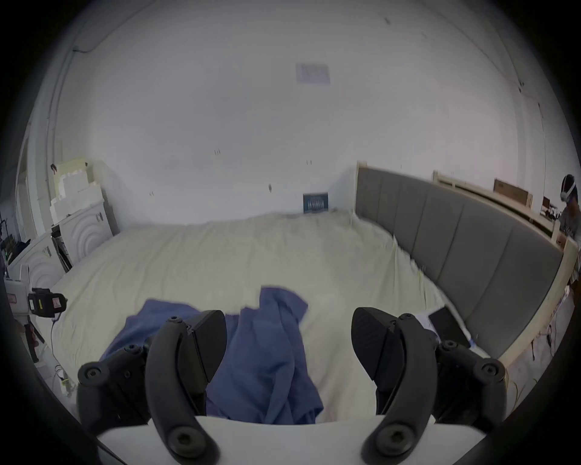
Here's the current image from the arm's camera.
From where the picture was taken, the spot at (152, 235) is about 94.7 centimetres away.
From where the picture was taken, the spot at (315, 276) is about 54.3 centimetres away.
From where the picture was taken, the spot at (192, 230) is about 97.7 centimetres away.
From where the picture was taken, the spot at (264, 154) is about 104.9 centimetres away.
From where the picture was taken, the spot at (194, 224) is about 119.6 centimetres away.
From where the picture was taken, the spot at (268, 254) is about 68.2 centimetres away.
